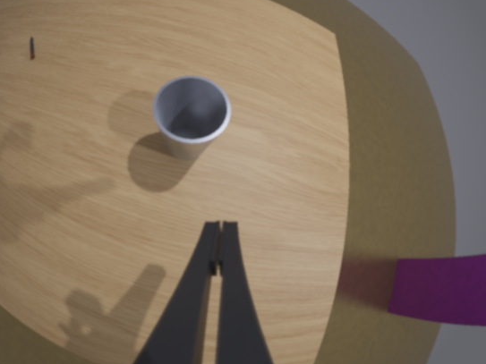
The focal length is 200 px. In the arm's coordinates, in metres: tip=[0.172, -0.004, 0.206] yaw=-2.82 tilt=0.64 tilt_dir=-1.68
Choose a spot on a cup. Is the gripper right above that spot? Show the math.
Cup: pixel (190, 114)
Spot straight below the gripper: (199, 223)
Error right in the image ≈ -0.018 m
Error up in the image ≈ 0.123 m
Image right, in the arm's axes = (cos(yaw), sin(yaw)) = (cos(-2.82), sin(-2.82)) = (-0.949, -0.316)
Image up, in the arm's axes = (-sin(yaw), cos(yaw)) = (0.316, -0.949)
Move = error right × image right + error up × image up = -0.018 × (-0.949, -0.316) + 0.123 × (0.316, -0.949) = (0.056, -0.111) m
New position = tip + move = (0.172, -0.004) + (0.056, -0.111) = (0.228, -0.115) m
Length of the move = √(0.056² + (-0.111)²) = 0.124 m
Lined up (within 0.02 m)? 0.124 ≥ 0.02, so no
